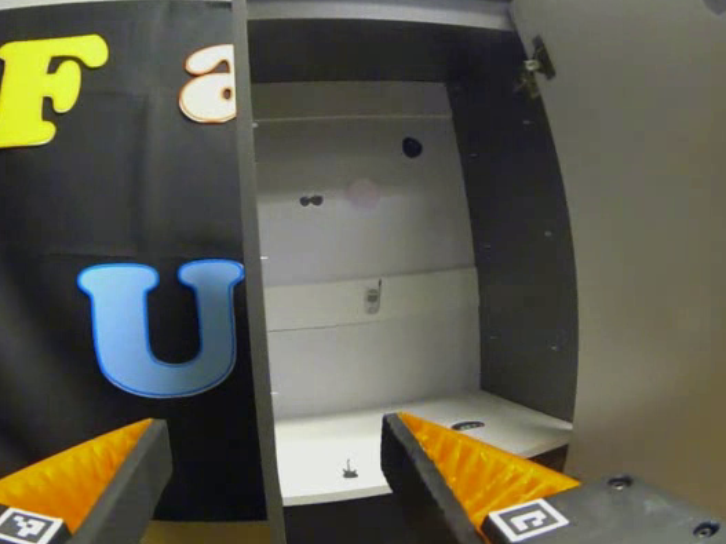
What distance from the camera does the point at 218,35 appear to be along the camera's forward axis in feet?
2.851

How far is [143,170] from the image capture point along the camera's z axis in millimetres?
771

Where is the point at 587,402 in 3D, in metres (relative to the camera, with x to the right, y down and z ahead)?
(0.276, 0.183, 0.464)

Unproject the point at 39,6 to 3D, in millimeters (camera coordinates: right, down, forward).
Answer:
(-778, -744, 680)

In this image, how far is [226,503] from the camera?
81.7cm

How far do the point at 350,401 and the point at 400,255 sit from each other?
0.939 ft

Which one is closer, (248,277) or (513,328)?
(248,277)

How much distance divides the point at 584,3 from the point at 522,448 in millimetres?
559

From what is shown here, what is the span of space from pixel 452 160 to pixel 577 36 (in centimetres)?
36.9

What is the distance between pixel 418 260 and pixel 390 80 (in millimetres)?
354

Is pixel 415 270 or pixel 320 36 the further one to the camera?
pixel 415 270

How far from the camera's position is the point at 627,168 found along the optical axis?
38.4cm

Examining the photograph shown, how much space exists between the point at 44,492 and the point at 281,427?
57.8 cm

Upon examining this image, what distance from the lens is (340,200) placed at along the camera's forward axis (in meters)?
0.695

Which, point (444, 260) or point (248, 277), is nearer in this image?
point (248, 277)

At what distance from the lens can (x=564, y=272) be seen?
519 millimetres

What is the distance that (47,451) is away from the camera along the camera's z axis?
665 millimetres

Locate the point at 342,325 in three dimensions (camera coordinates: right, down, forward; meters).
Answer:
(-0.031, 0.098, 0.704)

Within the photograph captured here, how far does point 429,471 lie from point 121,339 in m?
0.780

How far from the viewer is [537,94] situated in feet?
1.625

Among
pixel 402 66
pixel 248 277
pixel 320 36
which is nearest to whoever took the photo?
pixel 248 277

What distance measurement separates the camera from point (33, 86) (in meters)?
0.681

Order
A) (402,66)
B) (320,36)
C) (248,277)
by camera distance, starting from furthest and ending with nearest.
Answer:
(402,66)
(320,36)
(248,277)
